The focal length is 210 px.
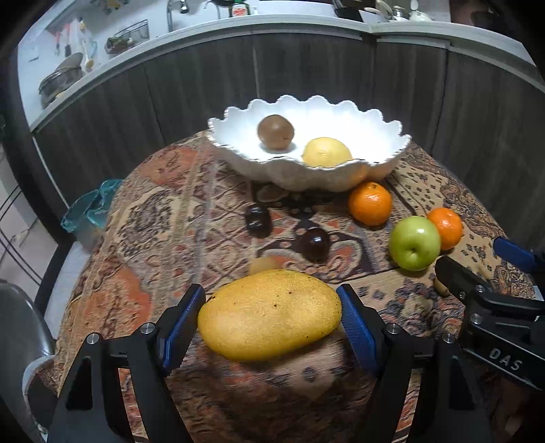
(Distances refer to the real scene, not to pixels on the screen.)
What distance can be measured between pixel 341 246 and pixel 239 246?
0.094m

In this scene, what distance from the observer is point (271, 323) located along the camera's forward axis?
0.292 feet

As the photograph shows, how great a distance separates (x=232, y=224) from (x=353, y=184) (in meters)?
0.128

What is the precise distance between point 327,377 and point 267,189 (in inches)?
8.16

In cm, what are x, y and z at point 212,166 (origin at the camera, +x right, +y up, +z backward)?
(-8.8, 9.8, -30.0)

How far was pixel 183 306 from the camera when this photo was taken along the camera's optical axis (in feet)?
0.290

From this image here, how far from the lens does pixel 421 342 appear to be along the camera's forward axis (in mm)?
60

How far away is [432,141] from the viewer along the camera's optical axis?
0.393m

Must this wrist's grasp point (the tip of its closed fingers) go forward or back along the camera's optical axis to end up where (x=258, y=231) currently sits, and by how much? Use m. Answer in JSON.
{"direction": "forward", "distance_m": 0.064}

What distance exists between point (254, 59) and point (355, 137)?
51.6cm

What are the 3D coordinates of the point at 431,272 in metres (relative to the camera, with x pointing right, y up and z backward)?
(0.150, -0.038, -0.149)

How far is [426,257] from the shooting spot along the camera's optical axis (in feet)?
0.433

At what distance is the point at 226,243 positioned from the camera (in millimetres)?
193

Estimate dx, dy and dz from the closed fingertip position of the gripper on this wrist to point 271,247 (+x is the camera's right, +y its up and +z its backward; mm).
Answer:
(2, 20, -59)

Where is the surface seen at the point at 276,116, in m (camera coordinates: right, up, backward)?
(0.009, 0.176, -0.286)

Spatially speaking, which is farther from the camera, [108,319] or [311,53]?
[311,53]

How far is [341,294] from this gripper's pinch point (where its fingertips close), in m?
0.047

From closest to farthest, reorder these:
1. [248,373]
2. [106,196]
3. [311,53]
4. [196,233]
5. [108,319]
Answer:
[248,373] < [108,319] < [196,233] < [311,53] < [106,196]

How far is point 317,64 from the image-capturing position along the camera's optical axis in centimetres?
55.1

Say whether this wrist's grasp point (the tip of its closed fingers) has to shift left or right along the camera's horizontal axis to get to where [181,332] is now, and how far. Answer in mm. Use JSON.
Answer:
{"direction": "left", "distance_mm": 37}

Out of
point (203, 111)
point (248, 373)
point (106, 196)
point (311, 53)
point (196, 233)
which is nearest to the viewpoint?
point (248, 373)

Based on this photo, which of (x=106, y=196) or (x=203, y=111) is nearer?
(x=203, y=111)

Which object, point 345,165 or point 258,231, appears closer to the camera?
point 345,165

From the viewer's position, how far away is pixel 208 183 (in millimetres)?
268

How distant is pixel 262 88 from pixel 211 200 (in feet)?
1.972

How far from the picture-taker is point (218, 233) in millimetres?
202

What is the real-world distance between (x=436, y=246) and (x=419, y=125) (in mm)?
512
